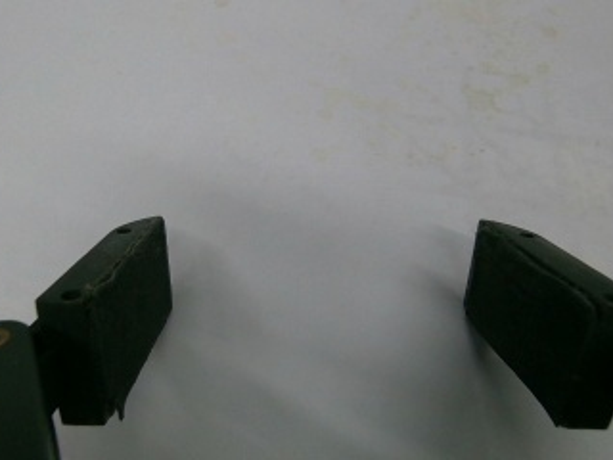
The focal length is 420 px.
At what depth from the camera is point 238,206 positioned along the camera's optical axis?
116 millimetres

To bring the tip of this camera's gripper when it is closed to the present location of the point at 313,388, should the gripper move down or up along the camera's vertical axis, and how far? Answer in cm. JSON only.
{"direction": "down", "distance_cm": 3.0}

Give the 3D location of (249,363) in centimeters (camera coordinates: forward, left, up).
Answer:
(9.7, 1.3, -3.1)

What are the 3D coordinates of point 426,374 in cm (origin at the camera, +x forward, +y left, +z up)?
(9.9, -2.8, -3.4)

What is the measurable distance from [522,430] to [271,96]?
4.52 inches

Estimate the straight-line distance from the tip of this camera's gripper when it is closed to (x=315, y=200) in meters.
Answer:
0.016

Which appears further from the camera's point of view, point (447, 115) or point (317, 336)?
point (447, 115)

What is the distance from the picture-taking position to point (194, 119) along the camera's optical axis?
130 mm

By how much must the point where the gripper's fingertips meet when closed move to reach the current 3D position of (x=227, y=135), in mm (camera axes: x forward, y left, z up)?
(15, 27, 36)

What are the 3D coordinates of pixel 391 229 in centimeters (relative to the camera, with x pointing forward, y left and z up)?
(11.7, -2.3, 0.0)

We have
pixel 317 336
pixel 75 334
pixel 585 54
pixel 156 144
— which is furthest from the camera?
pixel 585 54

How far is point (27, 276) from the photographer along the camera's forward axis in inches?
4.00

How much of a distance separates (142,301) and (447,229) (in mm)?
83

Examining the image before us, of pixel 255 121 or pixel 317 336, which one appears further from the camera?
pixel 255 121

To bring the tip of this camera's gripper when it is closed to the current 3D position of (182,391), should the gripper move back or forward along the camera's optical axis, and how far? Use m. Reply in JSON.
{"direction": "back", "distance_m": 0.020}

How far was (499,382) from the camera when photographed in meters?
0.100

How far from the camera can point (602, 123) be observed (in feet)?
0.467

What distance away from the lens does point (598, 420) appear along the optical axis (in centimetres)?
6.6

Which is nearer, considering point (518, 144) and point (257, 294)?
point (257, 294)

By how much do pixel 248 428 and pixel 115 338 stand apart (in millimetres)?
42

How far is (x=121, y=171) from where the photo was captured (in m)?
0.118

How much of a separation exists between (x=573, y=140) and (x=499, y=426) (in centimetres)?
9.4

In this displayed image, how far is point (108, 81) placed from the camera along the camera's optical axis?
0.441 feet

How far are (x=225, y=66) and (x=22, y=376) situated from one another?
0.395 feet

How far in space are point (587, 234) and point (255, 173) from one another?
9.6cm

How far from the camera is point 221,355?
0.318 feet

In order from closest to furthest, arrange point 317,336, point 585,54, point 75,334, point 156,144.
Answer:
point 75,334 → point 317,336 → point 156,144 → point 585,54
